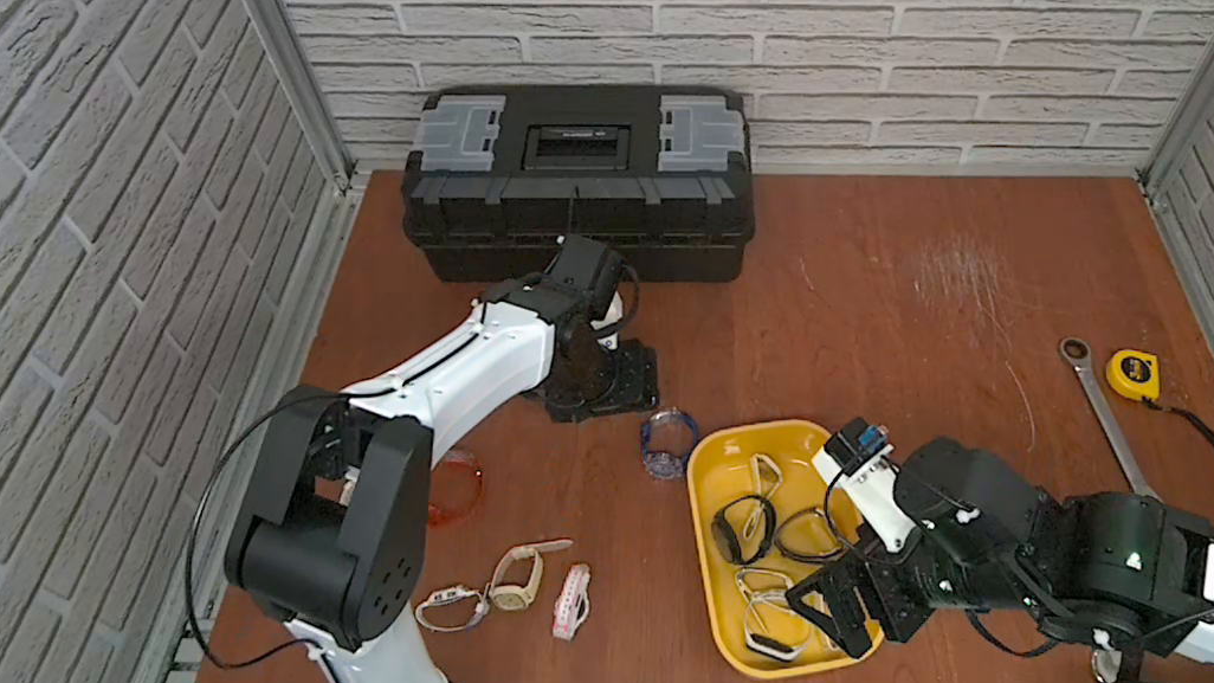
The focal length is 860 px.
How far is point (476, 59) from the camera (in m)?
1.132
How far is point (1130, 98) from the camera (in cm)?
117.6
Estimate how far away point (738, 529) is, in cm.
88.6
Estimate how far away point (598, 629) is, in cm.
83.8
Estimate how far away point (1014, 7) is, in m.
1.078
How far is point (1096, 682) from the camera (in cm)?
80.8
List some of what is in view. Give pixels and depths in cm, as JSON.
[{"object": "white slim strap watch", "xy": [768, 477], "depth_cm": 91.1}, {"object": "black digital watch", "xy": [742, 527], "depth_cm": 88.6}, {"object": "small white digital watch", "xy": [451, 593], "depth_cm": 83.3}, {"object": "blue transparent watch", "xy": [667, 432], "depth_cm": 97.1}, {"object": "cream oval face watch", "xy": [757, 643], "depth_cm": 81.4}, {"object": "pink white strap watch", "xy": [570, 610], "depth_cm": 81.8}]
